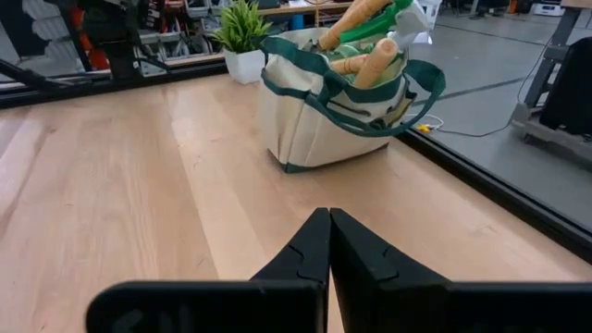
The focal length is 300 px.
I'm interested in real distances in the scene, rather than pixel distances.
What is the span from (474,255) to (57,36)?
9.877 feet

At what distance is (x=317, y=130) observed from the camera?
0.34m

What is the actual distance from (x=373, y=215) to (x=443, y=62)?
12.793 feet

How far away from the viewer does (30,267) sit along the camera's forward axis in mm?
279

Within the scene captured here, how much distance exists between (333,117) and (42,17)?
283.9 centimetres

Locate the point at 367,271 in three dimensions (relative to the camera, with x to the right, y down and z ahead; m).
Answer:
(0.015, 0.022, 0.062)

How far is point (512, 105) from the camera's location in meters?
2.54

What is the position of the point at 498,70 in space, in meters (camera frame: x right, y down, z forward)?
(2.224, -1.078, 3.271)

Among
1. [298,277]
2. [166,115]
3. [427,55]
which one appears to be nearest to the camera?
[298,277]

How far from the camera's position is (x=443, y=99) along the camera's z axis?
270.5cm

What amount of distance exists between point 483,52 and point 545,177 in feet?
9.33

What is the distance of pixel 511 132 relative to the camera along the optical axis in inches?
85.14

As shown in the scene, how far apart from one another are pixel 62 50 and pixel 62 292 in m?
2.88

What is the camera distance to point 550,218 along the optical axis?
28.8cm

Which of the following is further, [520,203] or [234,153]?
[234,153]

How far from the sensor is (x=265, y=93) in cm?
35.2

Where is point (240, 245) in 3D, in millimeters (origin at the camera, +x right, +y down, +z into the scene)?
(-56, 77, 296)

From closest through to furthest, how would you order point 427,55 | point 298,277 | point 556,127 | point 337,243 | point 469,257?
1. point 298,277
2. point 337,243
3. point 469,257
4. point 556,127
5. point 427,55

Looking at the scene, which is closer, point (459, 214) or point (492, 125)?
point (459, 214)

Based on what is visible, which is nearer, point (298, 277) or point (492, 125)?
point (298, 277)

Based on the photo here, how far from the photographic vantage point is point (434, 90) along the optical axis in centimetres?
28.4

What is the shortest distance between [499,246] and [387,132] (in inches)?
6.04

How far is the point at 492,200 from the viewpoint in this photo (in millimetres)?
334
